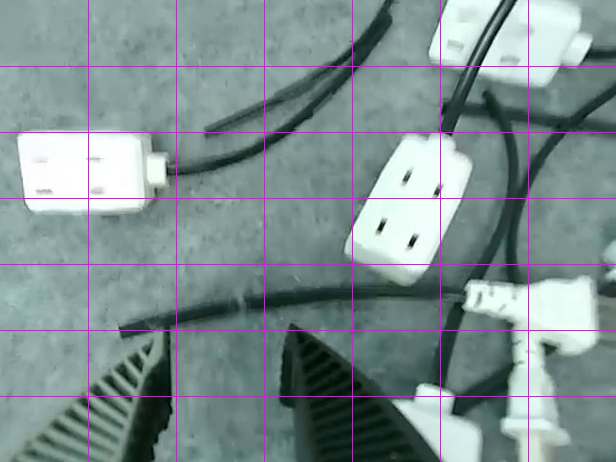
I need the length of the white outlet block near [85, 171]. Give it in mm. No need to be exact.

57

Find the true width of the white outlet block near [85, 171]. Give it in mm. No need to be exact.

32

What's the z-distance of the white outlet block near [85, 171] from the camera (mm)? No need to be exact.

211

